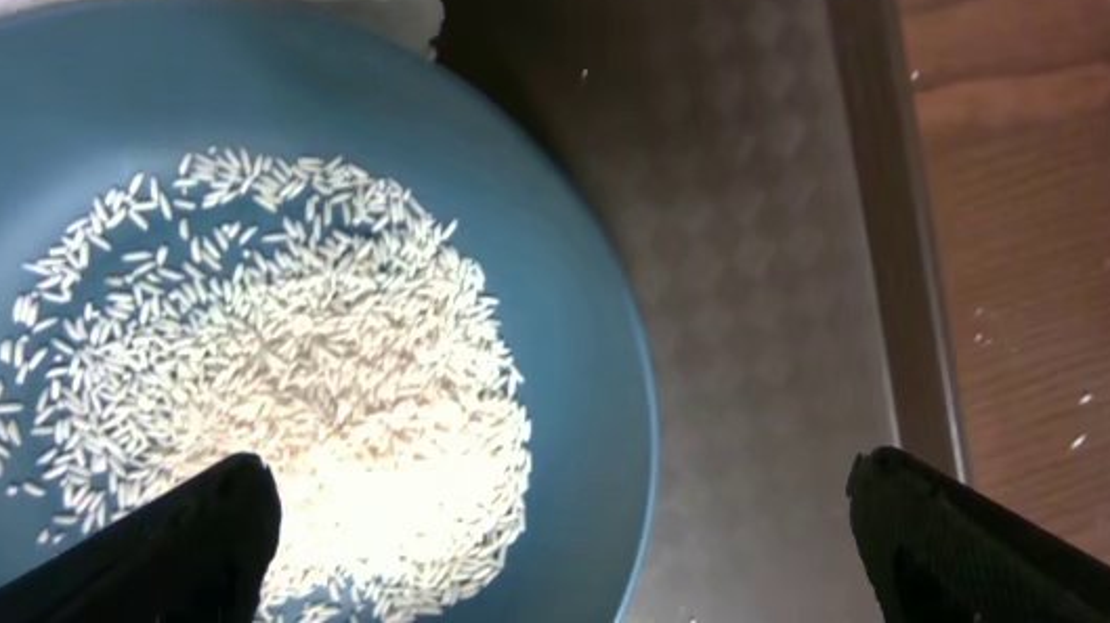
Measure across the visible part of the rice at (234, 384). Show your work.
Real span ≈ 13.0 cm
Edge pixels: (34, 384), (517, 384)
Apparent span = 517 − 34 = 483 px
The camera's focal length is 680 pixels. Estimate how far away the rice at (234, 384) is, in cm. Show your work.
Depth = focal length × real span ÷ apparent span = 680 × 13.0 ÷ 483 = 18.3 cm
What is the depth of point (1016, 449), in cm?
23.9
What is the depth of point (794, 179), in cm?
21.6
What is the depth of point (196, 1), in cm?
14.6
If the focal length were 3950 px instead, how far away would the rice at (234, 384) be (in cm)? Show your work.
Depth = focal length × real span ÷ apparent span = 3950 × 13.0 ÷ 483 = 106.3 cm
